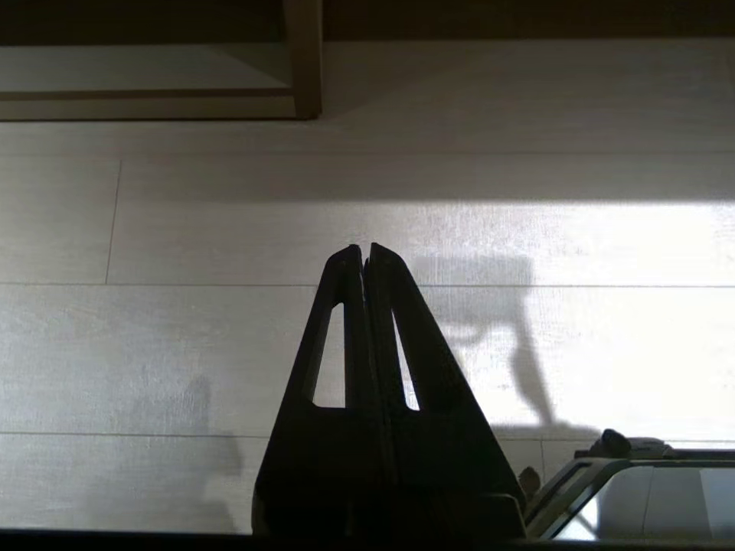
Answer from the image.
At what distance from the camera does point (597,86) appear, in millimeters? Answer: I'd say 775 millimeters.
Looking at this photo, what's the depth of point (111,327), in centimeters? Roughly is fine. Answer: The camera is 64 centimeters from point (111,327).
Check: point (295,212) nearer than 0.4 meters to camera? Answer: No.
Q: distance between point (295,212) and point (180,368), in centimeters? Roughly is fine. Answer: Roughly 26 centimeters.
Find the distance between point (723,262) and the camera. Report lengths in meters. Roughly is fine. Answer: Depth: 0.72 meters.
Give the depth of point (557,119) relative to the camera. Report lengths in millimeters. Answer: Roughly 758 millimeters.
